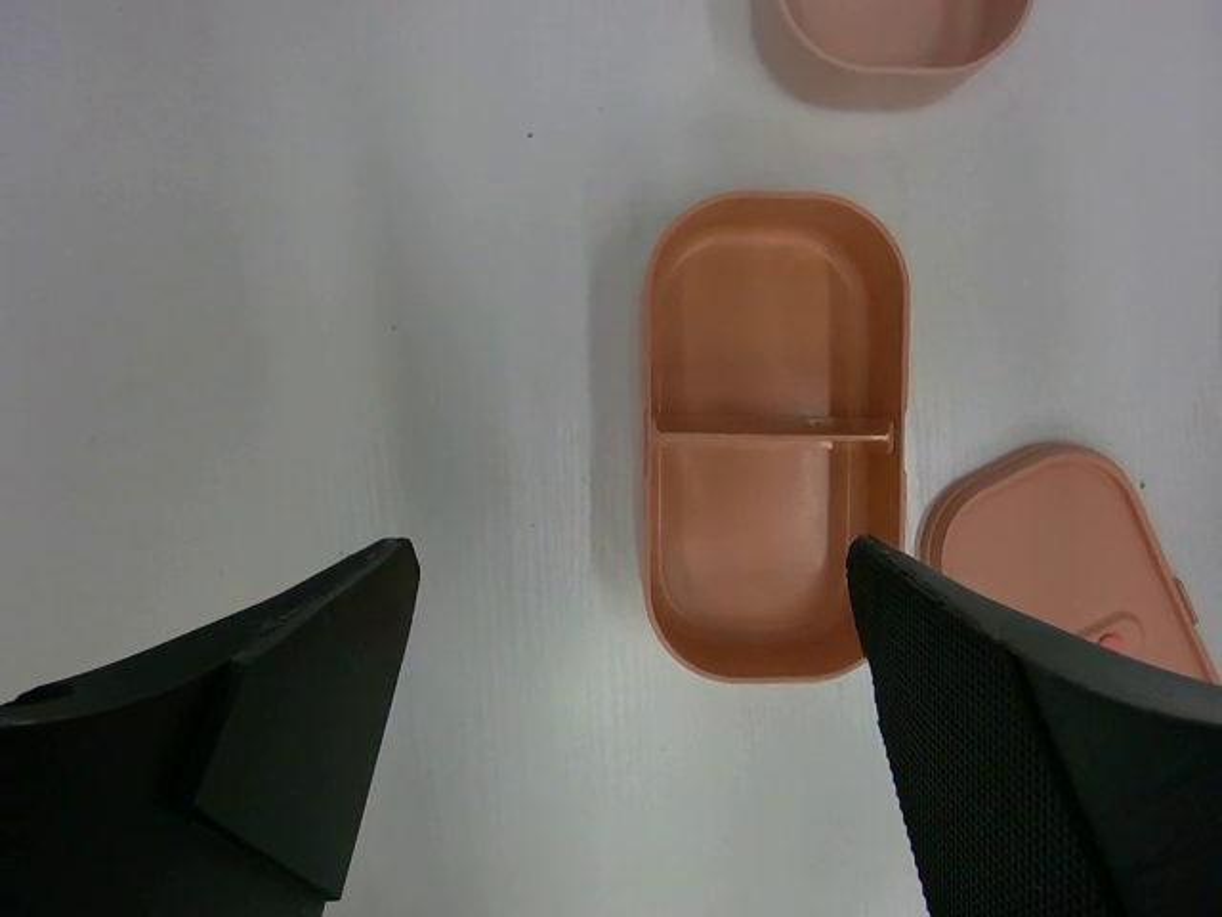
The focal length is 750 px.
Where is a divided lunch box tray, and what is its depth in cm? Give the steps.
Pixel: (778, 291)
Edge pixels: (776, 195), (776, 679)
Size in pixels = 679 - 195 = 484 px
Real size ≈ 19.4 cm
Depth = focal length · real size / size in pixels = 750 · 19.4 / 484 = 30.1 cm
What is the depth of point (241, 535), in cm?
32.2
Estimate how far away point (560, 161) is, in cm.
31.8
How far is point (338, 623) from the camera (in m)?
0.113
